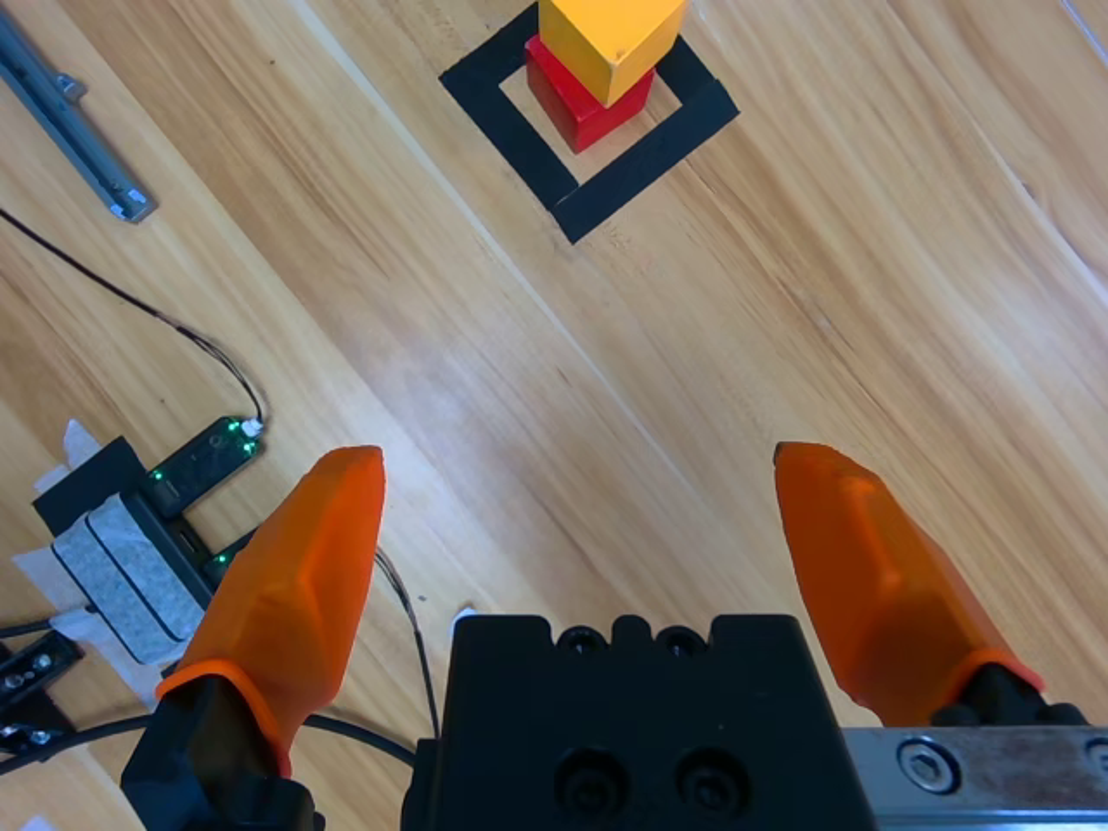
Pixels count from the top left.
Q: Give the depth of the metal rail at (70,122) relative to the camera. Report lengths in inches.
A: approximately 12.0 in
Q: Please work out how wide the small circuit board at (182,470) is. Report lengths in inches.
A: approximately 0.9 in
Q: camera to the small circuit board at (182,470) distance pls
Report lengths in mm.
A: approximately 316 mm
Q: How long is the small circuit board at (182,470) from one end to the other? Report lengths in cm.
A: approximately 6.3 cm
